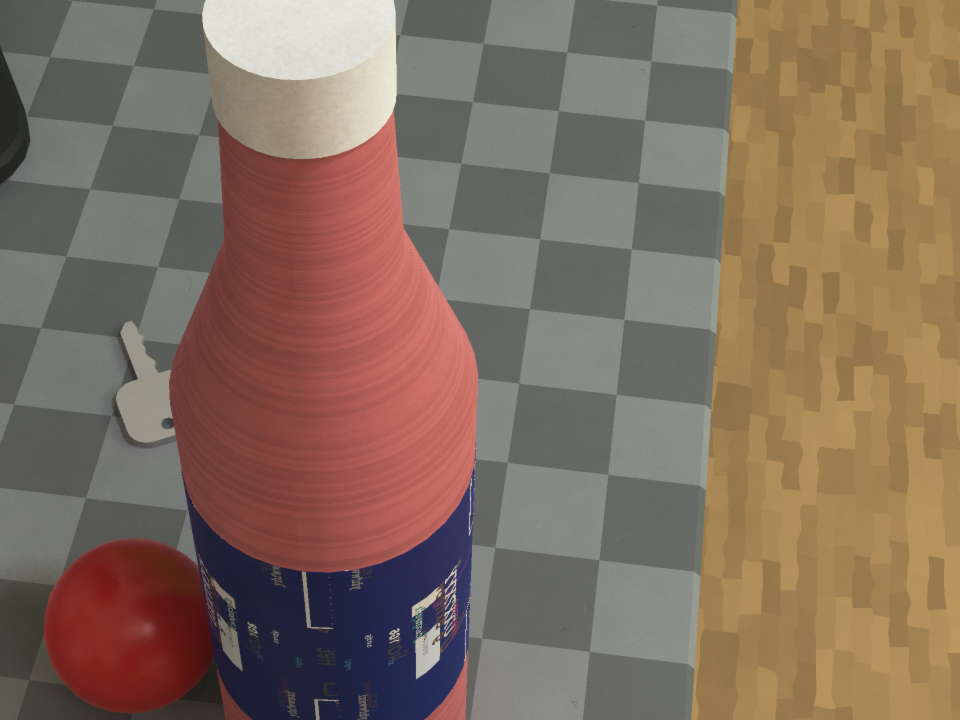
The camera is separated from the ball at (x=129, y=626) by 17.4 inches.
The camera's distance to point (x=384, y=630) comes out to 15.3 inches.
Between the bottle at (x=324, y=388) and the key at (x=144, y=396), the distance is 8.2 inches.
As the crow flies, the ball at (x=129, y=626) to point (x=182, y=516) is 2.7 inches.
The distance between the lens and point (x=470, y=624) is 19.3 inches.
The estimated depth of the bottle at (x=324, y=388) from the camera is 13.1 inches.
The camera is separated from the key at (x=144, y=396) by 20.9 inches.
Point (x=182, y=516) sits 20.1 inches from the camera.
